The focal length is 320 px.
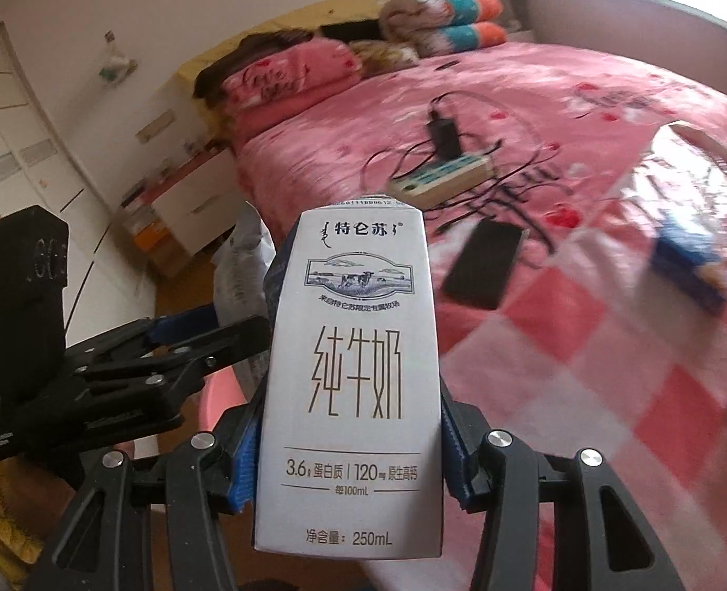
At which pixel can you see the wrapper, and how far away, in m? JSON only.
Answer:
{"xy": [241, 275], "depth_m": 0.175}

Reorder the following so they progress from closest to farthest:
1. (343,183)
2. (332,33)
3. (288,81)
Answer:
1. (343,183)
2. (288,81)
3. (332,33)

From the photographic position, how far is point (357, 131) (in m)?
0.83

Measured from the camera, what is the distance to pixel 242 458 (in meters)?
0.07

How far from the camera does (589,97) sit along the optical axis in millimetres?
557

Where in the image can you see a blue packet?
(689, 264)

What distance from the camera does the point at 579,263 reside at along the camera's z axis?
0.614 ft

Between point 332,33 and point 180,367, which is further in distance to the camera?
point 332,33

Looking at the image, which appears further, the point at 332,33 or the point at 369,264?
the point at 332,33

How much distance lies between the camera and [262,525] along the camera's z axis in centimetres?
7.1

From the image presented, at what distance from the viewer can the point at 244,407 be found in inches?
3.52

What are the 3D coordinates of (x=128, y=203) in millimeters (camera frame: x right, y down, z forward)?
(-1303, -516, 1392)

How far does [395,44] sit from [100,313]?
1964 millimetres

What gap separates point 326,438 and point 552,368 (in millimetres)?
135

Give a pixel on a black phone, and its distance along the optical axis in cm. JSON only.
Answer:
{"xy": [485, 264], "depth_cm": 33.6}

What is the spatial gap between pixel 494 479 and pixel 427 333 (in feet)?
0.17

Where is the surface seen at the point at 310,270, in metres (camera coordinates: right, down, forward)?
(-0.019, -0.009, 0.116)

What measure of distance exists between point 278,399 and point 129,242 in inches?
82.56

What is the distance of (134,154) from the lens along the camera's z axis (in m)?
1.45

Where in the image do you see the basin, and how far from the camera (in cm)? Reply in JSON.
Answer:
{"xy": [217, 400], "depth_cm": 32.2}

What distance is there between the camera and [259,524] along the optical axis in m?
0.07
